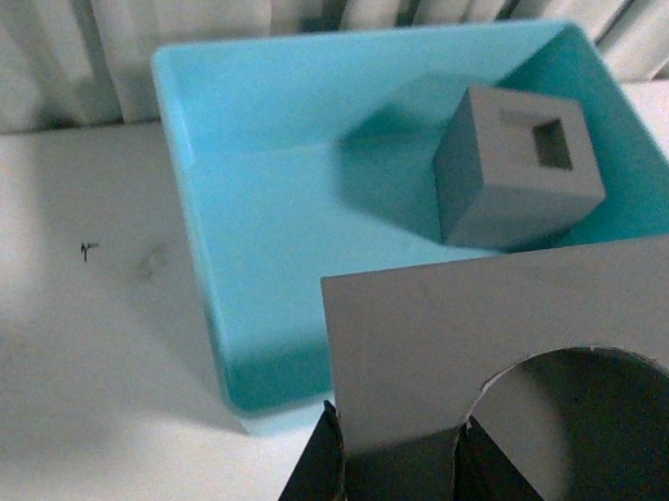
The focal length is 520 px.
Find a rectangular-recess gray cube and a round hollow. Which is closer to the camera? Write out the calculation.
Rectangular-recess gray cube: pixel (517, 172), depth ≈ 34.3 cm
Round hollow: pixel (612, 439), depth ≈ 11.0 cm
Comparison: 11.0 < 34.3
Closer to the camera: round hollow
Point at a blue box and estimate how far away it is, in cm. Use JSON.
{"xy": [305, 138], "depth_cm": 41.3}
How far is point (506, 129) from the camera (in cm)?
37.0
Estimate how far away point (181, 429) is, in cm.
32.0
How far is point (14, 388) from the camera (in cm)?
31.5
